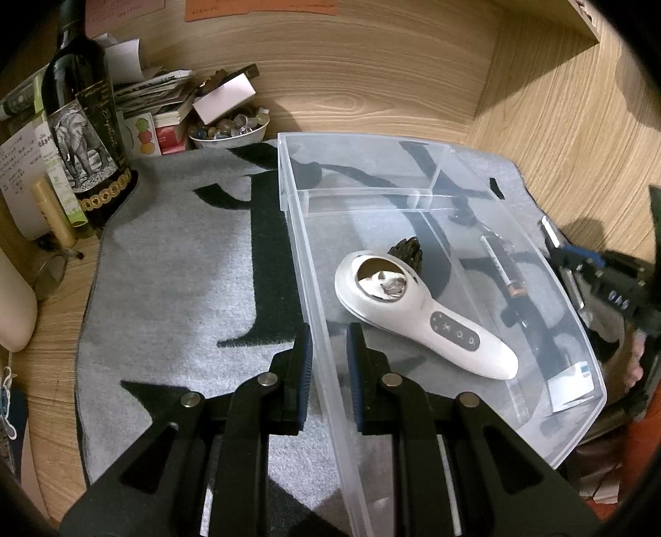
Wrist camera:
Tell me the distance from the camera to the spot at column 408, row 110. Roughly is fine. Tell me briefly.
Maybe 37 centimeters.

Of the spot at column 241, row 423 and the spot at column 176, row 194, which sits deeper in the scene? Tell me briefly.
The spot at column 176, row 194 is farther.

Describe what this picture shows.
A gripper with two dark jaws reaches over a wooden desk with a grey and black cloth, where a clear plastic bin holds a few objects and a dark bottle stands near some papers.

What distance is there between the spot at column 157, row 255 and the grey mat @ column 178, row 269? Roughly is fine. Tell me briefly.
It's about 3 centimeters.

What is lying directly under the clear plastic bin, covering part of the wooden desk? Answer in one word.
Cloth

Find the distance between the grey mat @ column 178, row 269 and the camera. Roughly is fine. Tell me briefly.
The depth is 17 centimeters.

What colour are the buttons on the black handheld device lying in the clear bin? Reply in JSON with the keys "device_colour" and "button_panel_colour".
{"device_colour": "white", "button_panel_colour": "grey"}

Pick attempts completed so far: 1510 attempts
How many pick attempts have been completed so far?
So far, 1510 pick attempts have been completed.

